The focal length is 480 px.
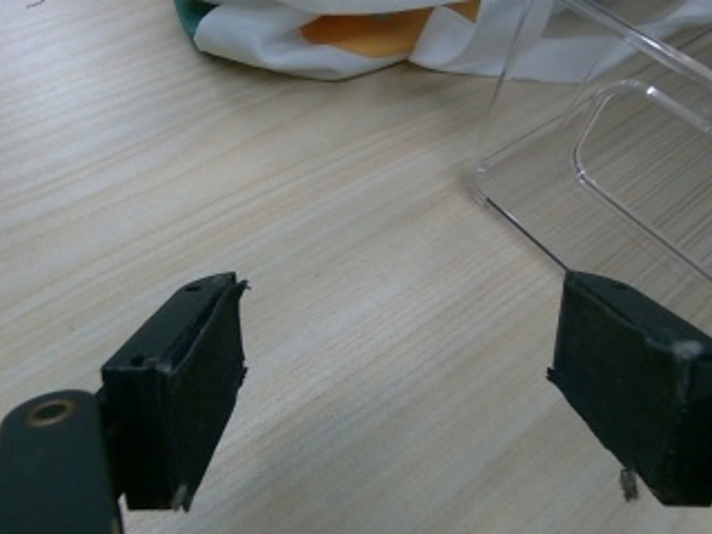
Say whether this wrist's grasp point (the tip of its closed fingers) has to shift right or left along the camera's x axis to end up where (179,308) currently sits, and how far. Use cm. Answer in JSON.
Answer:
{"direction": "left", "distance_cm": 4.1}

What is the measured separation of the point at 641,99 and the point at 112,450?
0.249 m

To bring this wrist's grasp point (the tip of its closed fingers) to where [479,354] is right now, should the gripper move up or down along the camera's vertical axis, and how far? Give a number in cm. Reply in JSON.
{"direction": "down", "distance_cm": 1.9}

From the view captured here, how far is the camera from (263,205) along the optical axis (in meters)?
0.174

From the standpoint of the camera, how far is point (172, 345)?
70mm

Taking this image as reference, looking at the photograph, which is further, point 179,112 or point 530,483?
point 179,112

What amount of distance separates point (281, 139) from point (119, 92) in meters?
0.074

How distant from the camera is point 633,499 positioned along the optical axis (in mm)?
125

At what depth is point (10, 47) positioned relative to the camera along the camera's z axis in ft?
0.706

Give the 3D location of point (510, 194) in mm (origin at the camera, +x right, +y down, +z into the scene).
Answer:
(59, -28, 183)

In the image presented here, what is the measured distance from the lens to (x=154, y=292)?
152 millimetres

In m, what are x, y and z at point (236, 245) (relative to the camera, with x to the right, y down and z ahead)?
(-0.040, -0.007, 0.163)

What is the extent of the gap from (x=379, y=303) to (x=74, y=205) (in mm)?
111

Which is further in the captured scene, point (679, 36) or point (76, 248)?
point (679, 36)

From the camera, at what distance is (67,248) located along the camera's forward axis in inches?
6.26

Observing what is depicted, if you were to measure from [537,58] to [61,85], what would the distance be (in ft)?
0.701

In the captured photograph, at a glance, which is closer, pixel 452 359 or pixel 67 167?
pixel 452 359

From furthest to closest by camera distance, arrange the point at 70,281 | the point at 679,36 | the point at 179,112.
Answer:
the point at 679,36
the point at 179,112
the point at 70,281

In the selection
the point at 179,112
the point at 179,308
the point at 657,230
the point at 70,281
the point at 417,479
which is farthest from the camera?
the point at 179,112

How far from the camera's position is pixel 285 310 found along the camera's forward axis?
151 millimetres

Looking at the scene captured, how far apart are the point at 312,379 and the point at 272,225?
0.058 m

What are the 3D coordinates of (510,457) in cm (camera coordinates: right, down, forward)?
(4.2, 5.2, 13.0)

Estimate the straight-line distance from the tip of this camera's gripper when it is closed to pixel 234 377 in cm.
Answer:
4.2

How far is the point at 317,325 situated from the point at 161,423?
0.279ft

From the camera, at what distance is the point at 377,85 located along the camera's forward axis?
0.705 ft

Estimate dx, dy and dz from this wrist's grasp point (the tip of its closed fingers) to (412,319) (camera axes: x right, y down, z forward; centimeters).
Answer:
(0.7, 0.9, 3.8)

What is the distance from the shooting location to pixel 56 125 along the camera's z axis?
190 millimetres
